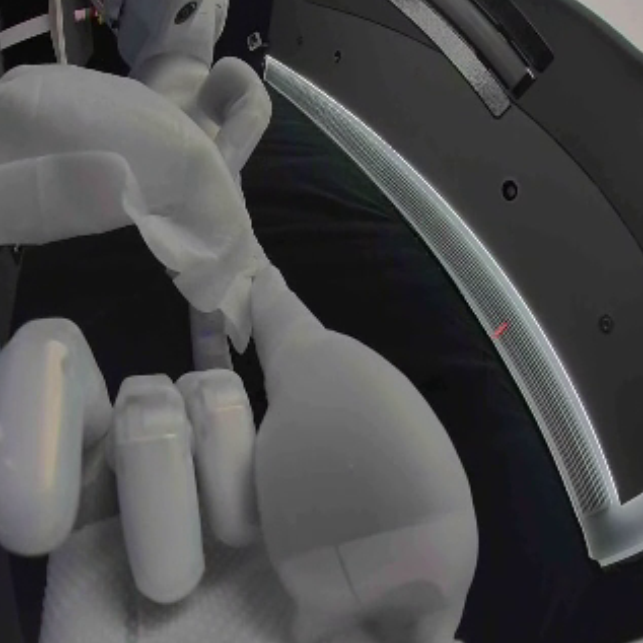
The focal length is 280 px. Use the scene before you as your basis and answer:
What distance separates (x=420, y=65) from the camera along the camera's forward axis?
4.141 ft

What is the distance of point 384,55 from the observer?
139.1 centimetres

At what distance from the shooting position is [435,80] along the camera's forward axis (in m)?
1.233

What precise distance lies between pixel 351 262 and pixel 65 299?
1048 millimetres

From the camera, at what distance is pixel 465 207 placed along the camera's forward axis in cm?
128.7

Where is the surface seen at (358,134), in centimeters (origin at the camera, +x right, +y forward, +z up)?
(26.5, 165.5, 97.3)

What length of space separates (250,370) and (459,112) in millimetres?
1425

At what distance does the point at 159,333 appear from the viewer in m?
0.631

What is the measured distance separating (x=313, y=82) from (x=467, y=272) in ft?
5.227

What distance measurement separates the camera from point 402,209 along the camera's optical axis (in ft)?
5.037

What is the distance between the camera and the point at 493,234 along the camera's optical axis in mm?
1198

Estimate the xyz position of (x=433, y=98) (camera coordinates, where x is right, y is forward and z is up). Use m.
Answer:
(0.635, 1.272, 0.962)

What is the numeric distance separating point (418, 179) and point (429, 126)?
0.246 metres

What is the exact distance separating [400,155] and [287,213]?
81.6cm

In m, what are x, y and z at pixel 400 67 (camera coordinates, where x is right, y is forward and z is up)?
(0.505, 1.346, 1.179)

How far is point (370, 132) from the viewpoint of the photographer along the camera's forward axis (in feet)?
5.224

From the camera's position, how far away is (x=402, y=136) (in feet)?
4.795

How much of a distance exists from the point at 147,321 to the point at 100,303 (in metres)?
0.162
